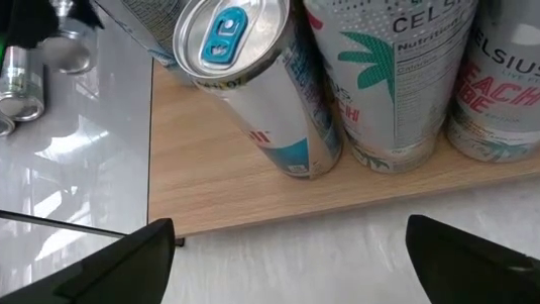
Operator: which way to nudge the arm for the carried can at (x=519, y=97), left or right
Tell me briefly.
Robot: The carried can at (x=519, y=97) lies to the gripper's right.
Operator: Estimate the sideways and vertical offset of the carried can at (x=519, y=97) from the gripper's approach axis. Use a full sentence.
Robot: The gripper should go 96 mm to the right and 42 mm up.
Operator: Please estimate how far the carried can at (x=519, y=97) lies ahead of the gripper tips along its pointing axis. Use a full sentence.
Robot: Ignoring sideways offset, the carried can at (x=519, y=97) is ahead of the fingertips along the gripper's axis by 40 mm.
